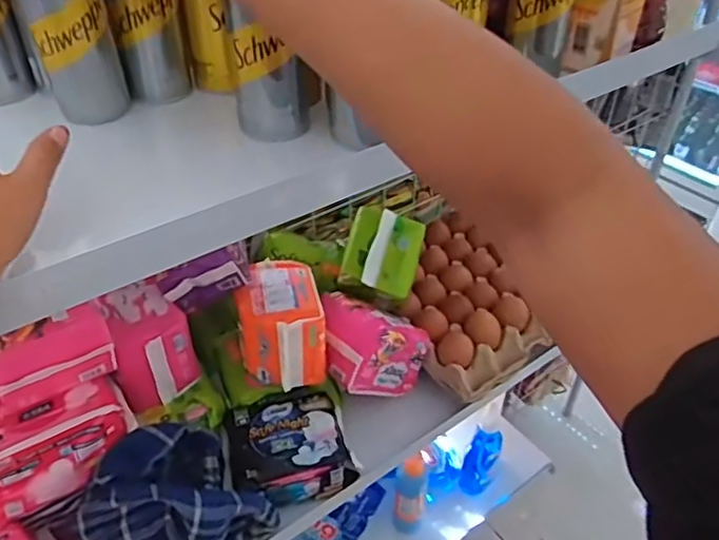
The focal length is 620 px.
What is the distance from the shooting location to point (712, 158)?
232.5 cm

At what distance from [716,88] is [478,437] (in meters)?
1.854

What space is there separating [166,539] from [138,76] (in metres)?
0.395

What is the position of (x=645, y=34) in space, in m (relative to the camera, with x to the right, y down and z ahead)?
(0.259, -0.214, 0.563)

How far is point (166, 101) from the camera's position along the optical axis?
0.501m

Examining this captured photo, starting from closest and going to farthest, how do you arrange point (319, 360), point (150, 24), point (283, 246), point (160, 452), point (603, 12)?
1. point (150, 24)
2. point (603, 12)
3. point (160, 452)
4. point (319, 360)
5. point (283, 246)

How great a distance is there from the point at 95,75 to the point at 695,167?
236.5 centimetres

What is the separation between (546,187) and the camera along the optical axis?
25.0 cm

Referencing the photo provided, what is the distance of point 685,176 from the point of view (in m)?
2.266

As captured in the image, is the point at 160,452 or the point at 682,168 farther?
the point at 682,168

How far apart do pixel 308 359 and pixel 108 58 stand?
339mm

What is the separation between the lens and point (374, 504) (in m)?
1.021

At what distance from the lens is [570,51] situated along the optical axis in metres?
0.538

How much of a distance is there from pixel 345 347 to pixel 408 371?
0.102 meters

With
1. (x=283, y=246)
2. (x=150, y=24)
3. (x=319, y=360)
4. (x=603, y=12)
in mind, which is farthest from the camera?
(x=283, y=246)

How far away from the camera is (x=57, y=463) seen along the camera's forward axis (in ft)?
1.798

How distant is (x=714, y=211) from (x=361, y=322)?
2007 mm

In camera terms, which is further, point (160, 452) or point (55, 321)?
point (160, 452)

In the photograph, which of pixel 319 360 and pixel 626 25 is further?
pixel 319 360

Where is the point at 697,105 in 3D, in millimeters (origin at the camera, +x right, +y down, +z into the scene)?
(1279, -620, 2350)

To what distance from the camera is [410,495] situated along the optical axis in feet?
3.139

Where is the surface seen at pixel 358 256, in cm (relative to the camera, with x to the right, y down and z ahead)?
(-0.1, -1.5, 70.7)

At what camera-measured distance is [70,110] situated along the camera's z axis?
0.462 metres
